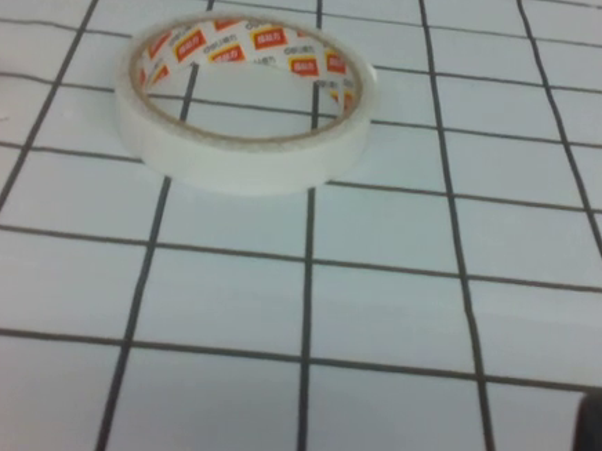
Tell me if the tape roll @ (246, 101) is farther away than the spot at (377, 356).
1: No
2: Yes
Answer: 2
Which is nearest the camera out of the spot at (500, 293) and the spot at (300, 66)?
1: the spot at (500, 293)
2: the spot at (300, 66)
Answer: 1
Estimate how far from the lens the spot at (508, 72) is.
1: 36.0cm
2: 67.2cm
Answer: 1
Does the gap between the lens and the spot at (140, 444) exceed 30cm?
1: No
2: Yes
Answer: 1
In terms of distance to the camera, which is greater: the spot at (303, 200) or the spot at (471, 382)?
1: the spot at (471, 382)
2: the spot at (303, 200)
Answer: 2
